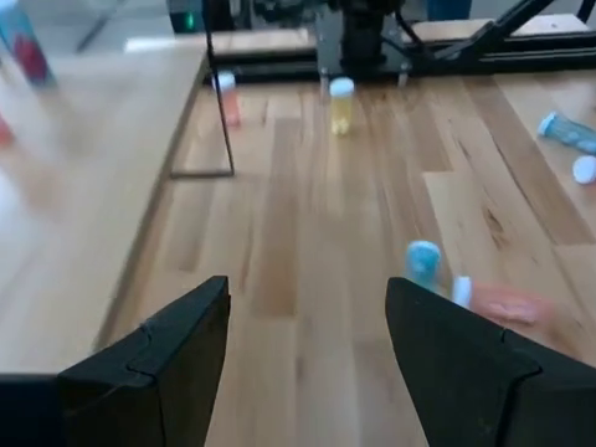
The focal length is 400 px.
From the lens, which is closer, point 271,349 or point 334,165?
point 271,349

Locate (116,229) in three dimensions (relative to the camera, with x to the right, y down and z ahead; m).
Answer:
(-0.094, 0.003, 0.202)

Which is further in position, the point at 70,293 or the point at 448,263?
the point at 448,263

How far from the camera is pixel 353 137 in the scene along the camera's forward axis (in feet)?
1.596

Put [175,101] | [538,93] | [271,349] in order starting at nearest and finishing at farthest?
[175,101], [271,349], [538,93]

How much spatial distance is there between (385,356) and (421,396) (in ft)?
0.741

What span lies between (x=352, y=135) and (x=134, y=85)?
0.865ft

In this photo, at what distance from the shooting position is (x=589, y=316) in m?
0.318

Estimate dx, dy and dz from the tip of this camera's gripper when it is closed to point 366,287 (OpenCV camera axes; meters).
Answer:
(0.053, 0.034, 0.235)

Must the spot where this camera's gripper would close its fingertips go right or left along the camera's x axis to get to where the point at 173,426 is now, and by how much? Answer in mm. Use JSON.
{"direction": "left", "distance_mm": 24}

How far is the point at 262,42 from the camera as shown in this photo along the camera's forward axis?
0.650 meters

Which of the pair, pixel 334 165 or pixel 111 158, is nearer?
pixel 111 158

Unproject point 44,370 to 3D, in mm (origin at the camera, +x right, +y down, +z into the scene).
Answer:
(-101, 58, 153)

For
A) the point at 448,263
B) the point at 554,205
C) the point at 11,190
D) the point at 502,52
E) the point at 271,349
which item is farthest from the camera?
the point at 502,52

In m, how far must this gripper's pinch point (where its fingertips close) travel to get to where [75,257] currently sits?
0.140

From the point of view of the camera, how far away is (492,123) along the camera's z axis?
490 millimetres

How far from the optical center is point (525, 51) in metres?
0.571

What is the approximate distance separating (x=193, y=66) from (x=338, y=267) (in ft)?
0.681

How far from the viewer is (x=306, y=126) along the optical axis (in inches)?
19.90

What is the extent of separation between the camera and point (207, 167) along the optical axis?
0.462 metres

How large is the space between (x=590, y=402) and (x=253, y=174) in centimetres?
41.6

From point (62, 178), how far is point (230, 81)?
284 millimetres

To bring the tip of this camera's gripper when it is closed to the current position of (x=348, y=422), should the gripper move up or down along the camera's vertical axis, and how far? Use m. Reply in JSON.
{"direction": "down", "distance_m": 0.116}

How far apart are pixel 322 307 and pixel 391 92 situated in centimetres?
34.3

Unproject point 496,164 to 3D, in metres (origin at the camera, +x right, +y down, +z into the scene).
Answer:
(0.212, -0.063, 0.440)

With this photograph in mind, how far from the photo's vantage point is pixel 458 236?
0.377 metres

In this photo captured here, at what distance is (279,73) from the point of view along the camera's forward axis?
0.571 m
